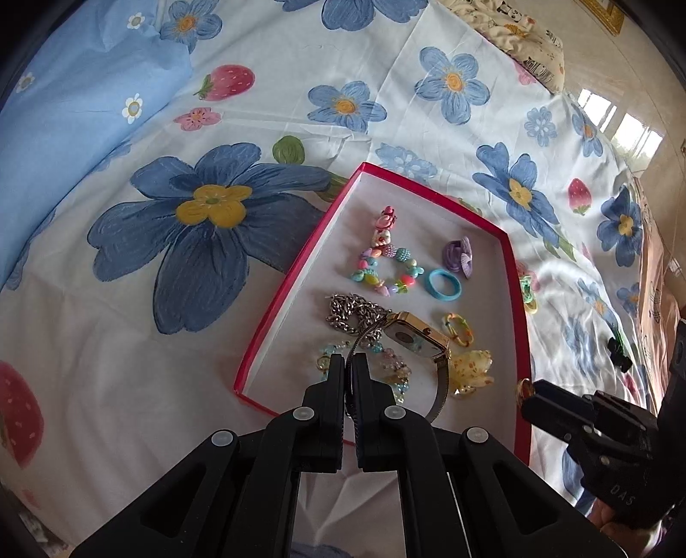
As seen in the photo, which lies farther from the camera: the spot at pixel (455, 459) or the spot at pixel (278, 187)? the spot at pixel (278, 187)
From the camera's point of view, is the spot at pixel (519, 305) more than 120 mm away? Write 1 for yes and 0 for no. 1
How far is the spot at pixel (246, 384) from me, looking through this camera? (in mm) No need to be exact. about 144 mm
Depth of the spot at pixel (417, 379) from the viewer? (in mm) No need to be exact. about 184 mm
